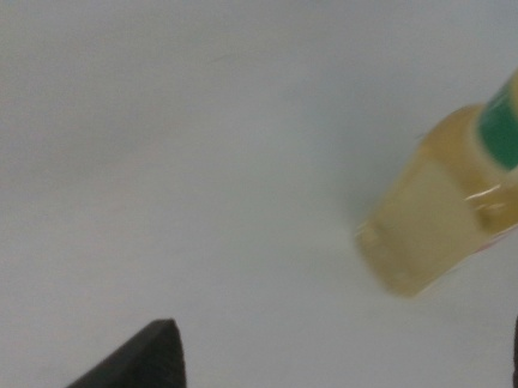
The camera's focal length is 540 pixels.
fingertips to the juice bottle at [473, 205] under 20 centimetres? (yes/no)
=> Yes.
